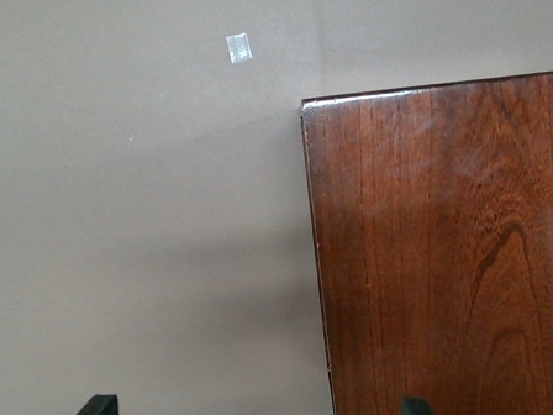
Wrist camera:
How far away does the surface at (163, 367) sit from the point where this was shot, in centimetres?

The surface at (163, 367) sits about 62.0 centimetres away.

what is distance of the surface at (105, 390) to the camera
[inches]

24.7 inches.

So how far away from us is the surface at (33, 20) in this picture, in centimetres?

55.5 centimetres.

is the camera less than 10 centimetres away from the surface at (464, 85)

no

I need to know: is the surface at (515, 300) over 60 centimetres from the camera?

no

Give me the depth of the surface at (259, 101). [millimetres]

Approximately 564 millimetres.

